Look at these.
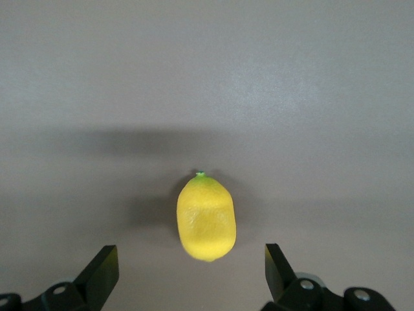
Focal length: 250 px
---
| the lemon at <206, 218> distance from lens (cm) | 23.6 |
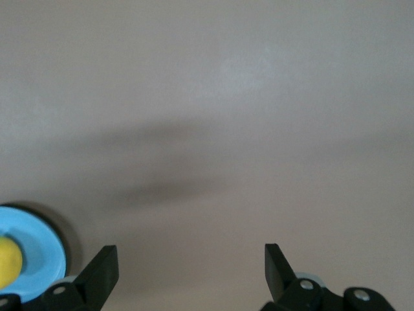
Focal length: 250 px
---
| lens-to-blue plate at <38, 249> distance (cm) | 44.6 |
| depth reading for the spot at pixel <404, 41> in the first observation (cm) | 25.5 |
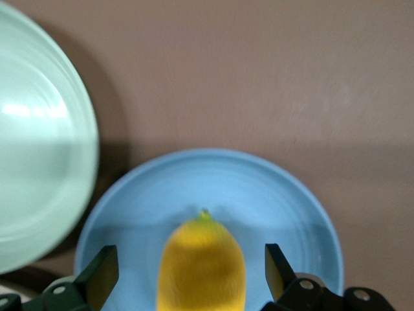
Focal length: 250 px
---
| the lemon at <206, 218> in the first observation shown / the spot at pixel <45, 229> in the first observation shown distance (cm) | 20.8 |
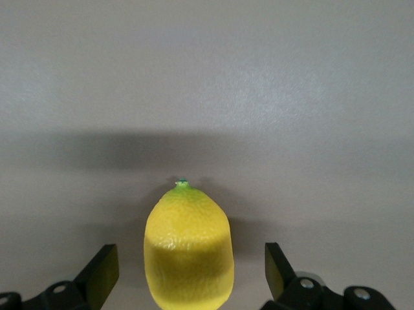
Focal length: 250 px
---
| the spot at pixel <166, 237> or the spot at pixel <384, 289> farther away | spot at pixel <384, 289> |
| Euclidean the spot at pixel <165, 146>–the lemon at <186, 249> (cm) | 7.9 |
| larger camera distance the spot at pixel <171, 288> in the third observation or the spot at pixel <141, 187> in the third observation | spot at pixel <141, 187> in the third observation |
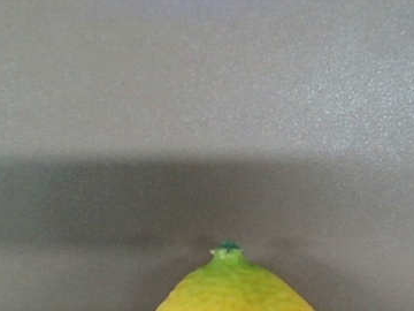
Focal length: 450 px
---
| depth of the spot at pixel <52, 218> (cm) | 15.4 |
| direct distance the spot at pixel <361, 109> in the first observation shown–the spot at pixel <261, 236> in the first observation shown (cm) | 17.9 |
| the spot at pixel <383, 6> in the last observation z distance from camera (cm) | 13.6 |
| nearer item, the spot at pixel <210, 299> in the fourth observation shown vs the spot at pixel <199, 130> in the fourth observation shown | spot at pixel <210, 299> in the fourth observation shown |
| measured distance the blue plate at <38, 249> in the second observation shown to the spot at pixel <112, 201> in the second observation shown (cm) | 16.3 |
